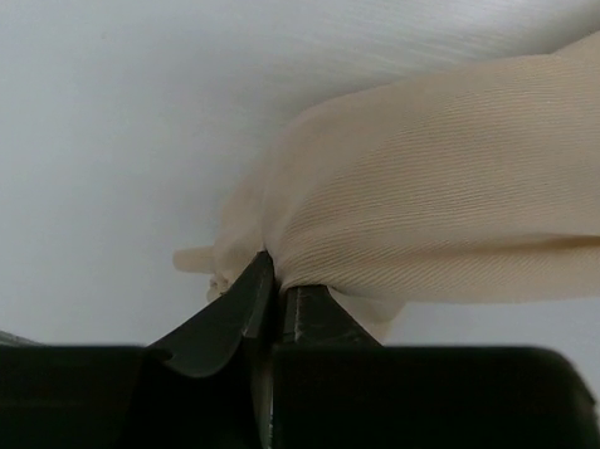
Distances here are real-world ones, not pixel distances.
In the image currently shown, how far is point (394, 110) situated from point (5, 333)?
30.4 centimetres

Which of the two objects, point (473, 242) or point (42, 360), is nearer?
point (42, 360)

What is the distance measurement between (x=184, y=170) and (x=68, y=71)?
7.2cm

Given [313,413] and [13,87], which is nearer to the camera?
[313,413]

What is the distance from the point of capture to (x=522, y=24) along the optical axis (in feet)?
0.629

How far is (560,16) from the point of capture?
0.188 m

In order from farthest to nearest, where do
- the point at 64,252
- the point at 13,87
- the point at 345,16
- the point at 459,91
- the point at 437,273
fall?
the point at 64,252, the point at 13,87, the point at 345,16, the point at 459,91, the point at 437,273

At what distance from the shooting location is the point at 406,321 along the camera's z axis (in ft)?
0.874

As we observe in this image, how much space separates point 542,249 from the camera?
17.9cm

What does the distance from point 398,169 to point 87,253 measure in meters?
0.203

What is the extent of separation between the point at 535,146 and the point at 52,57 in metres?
0.218

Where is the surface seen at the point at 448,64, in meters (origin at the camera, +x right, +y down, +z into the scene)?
(0.062, -0.067, 0.204)

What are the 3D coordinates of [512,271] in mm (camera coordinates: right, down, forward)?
(73, 16, 170)

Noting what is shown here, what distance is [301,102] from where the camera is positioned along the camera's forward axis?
222mm

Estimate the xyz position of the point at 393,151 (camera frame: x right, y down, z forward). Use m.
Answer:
(0.030, -0.024, 0.161)

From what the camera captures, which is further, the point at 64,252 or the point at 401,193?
the point at 64,252

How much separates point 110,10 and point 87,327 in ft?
0.632

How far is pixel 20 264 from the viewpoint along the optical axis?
29.9 centimetres

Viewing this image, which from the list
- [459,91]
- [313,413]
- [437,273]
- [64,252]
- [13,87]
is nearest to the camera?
[313,413]

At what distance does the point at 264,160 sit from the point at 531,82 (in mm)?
119

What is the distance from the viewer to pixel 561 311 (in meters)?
0.247

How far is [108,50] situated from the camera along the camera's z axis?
0.228 meters

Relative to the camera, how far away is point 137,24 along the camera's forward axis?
0.219 meters
